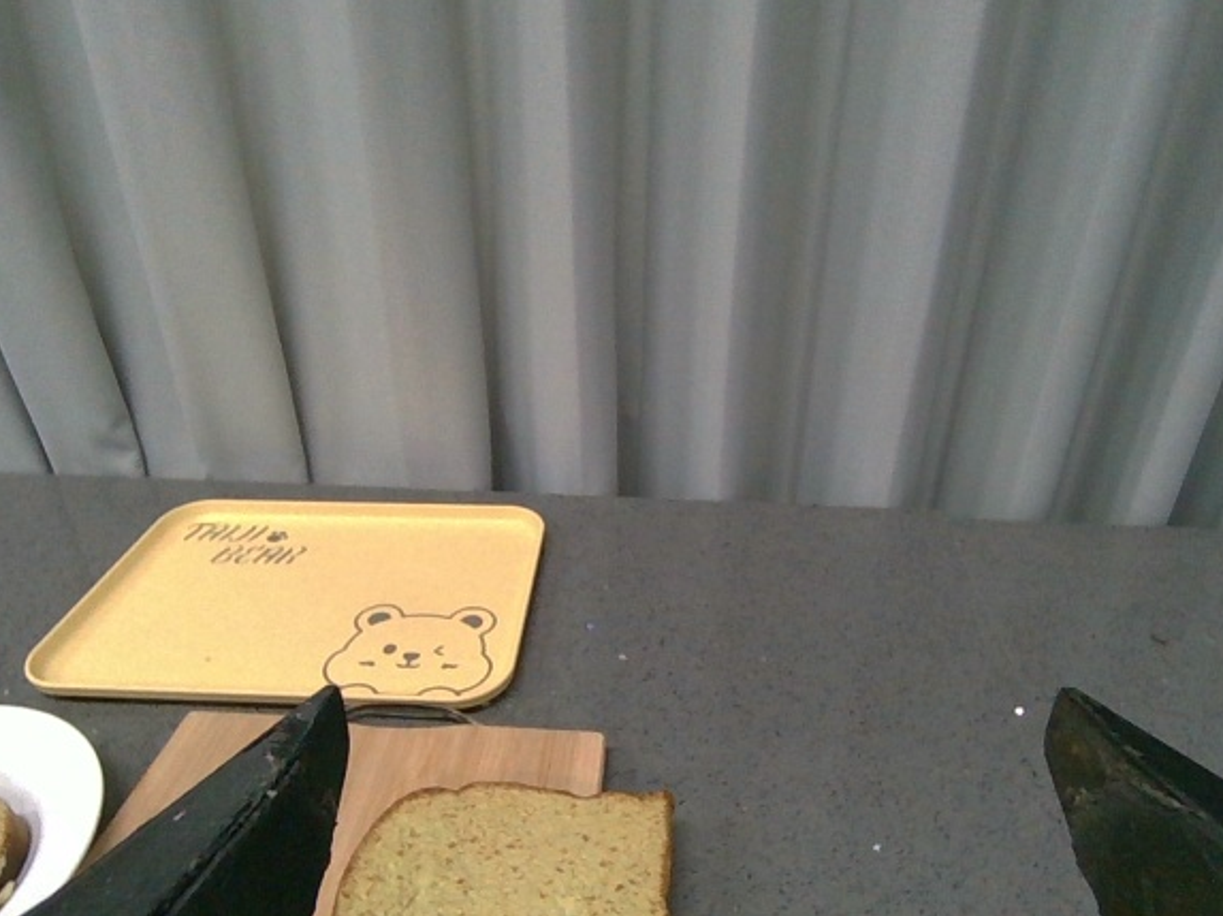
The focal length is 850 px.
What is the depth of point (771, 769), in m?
0.463
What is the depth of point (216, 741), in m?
0.461
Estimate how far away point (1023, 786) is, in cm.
45.2
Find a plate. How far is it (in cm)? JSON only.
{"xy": [26, 754], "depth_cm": 44.3}
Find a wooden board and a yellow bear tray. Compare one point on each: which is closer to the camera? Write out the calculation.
Wooden board: pixel (391, 763), depth ≈ 44.8 cm
Yellow bear tray: pixel (259, 603), depth ≈ 59.4 cm
Comparison: 44.8 < 59.4
Closer to the camera: wooden board
